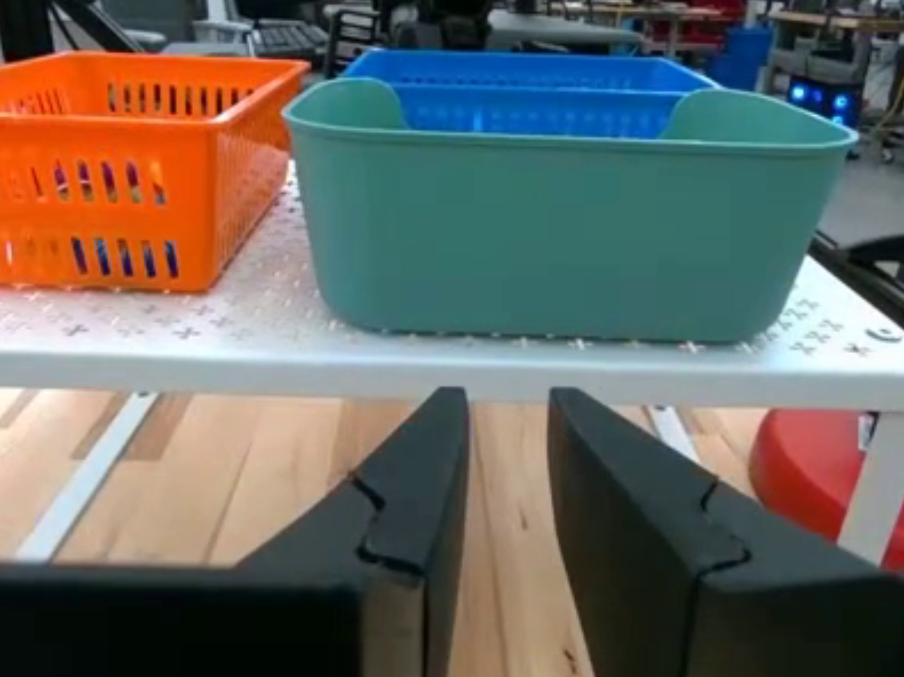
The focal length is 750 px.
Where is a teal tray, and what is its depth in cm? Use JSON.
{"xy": [561, 236], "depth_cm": 19.5}
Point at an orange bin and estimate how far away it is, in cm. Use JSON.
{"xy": [78, 170], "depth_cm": 21.3}
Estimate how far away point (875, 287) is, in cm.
56.8
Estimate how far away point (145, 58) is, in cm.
33.8
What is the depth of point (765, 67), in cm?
540.5
